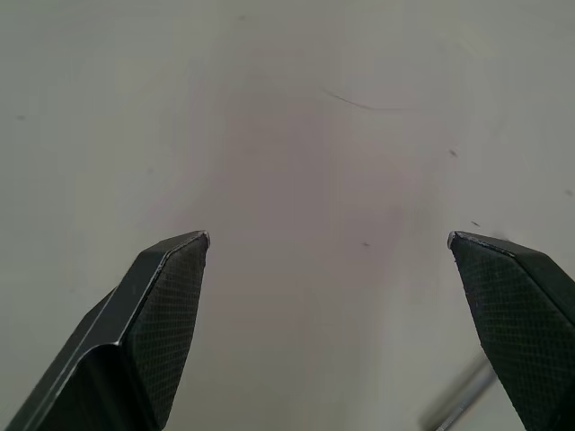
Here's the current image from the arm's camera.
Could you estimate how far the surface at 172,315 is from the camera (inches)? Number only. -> 2.9
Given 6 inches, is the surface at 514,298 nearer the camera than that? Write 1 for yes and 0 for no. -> 1
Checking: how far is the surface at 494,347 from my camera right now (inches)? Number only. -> 3.1
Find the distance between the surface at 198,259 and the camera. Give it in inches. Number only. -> 3.6
